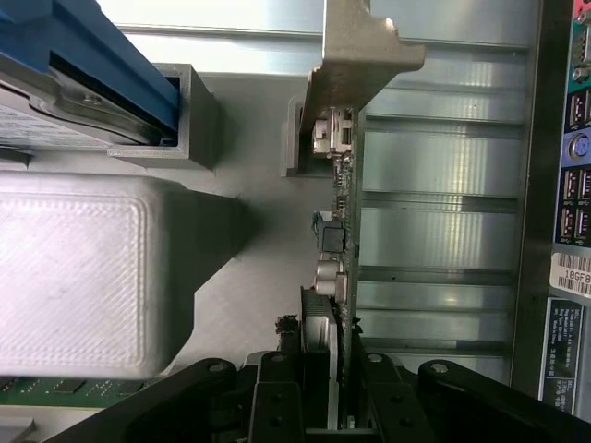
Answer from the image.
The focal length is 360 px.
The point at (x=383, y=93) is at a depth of 189 mm.
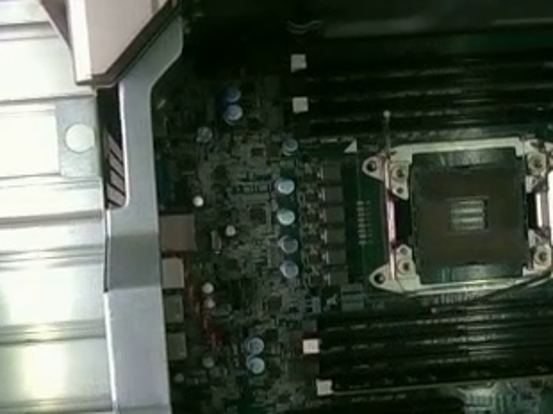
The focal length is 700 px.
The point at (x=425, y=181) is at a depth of 364 mm.
